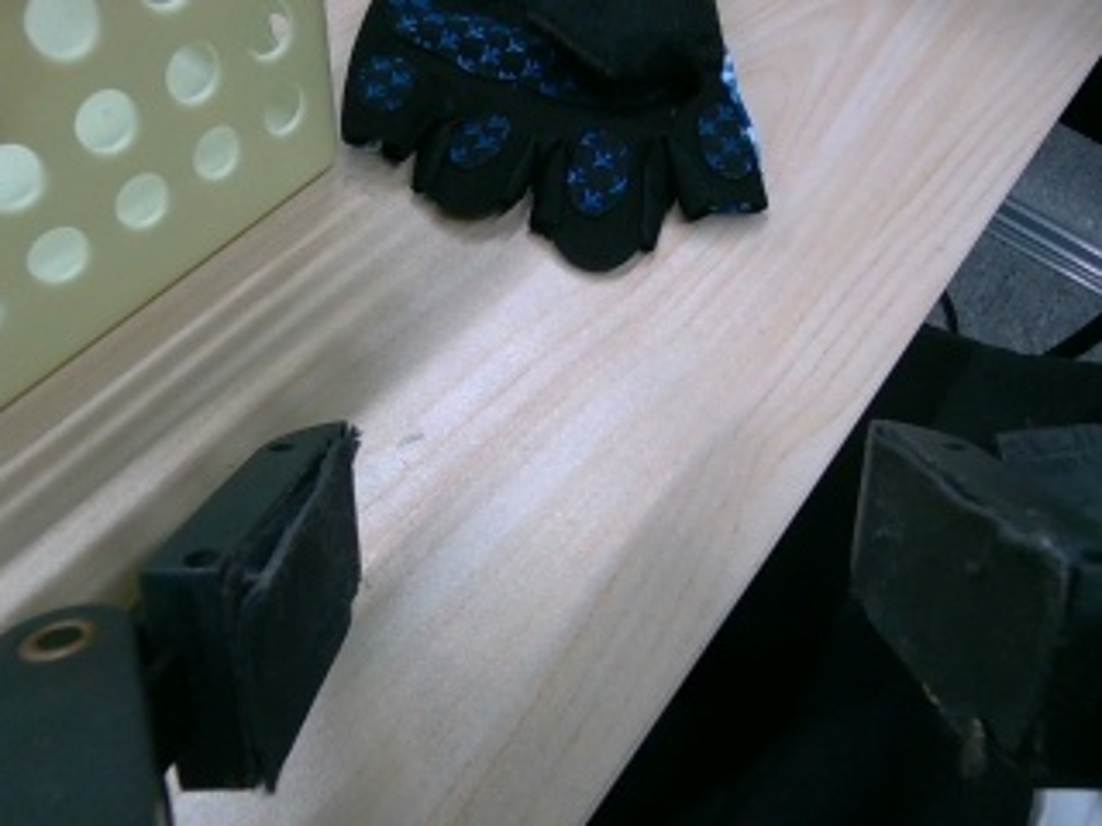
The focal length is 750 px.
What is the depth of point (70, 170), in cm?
10.5
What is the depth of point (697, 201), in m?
0.16
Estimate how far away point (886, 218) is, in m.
0.17
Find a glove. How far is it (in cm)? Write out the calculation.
Location: (556, 108)
Opposite edges: (342, 135), (752, 135)
Span in pixels = 752 − 342 = 410 px
Real span ≈ 8.7 cm
Depth = focal length × real span / span in pixels = 750 × 8.7 / 410 = 15.9 cm
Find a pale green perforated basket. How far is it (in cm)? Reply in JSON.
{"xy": [136, 129], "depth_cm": 10.9}
